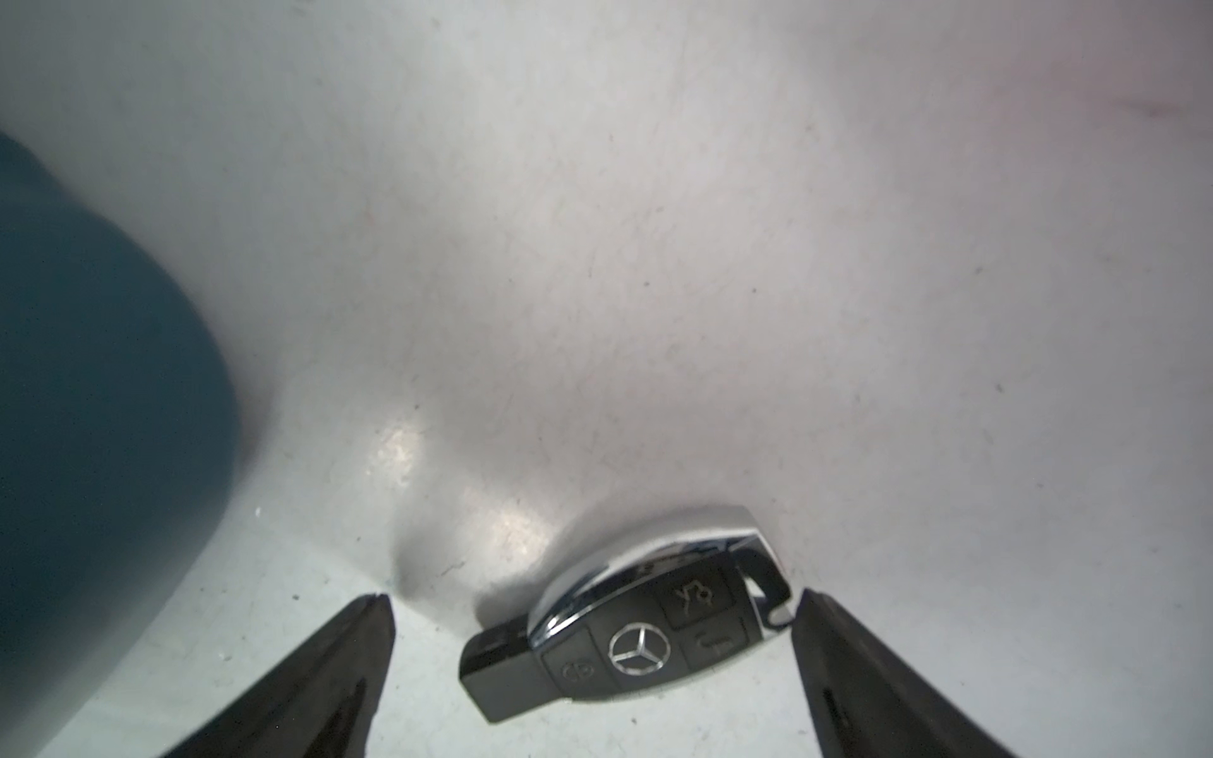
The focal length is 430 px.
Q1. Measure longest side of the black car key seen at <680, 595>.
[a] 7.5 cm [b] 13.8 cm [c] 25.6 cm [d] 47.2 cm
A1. a

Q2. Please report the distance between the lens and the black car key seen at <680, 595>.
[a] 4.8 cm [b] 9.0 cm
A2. b

